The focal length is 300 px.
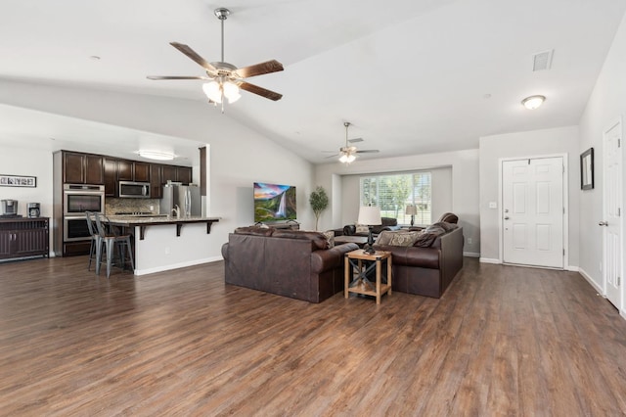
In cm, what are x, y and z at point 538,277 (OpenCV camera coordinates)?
(364, 111, 491)

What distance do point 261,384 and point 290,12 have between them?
3.19 m

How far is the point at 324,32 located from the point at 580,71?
11.2 feet

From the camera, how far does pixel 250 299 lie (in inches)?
151

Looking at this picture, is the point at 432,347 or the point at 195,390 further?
the point at 432,347

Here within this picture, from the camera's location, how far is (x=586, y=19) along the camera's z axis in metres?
3.13

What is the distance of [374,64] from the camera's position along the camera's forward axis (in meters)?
4.19

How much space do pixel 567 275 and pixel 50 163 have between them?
1087cm

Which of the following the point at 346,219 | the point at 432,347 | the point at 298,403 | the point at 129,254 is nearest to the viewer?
the point at 298,403

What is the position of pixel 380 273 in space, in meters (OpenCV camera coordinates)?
(0.79, 0.76, 3.57)

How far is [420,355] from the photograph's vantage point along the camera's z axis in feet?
7.77

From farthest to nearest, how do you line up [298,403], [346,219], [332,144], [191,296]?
1. [346,219]
2. [332,144]
3. [191,296]
4. [298,403]

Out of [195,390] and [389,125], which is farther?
[389,125]

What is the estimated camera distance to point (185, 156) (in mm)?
7613

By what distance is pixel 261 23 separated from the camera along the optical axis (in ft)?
10.1

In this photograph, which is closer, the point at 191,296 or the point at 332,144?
the point at 191,296

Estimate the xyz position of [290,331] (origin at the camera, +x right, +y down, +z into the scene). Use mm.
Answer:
(-215, 1150, 2850)

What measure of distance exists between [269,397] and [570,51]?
4.81m

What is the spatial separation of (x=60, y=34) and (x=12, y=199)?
19.1 ft

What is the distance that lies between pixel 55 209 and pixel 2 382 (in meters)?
6.61

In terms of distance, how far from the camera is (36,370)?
7.14 feet

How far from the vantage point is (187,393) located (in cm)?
192

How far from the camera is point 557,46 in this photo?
353cm
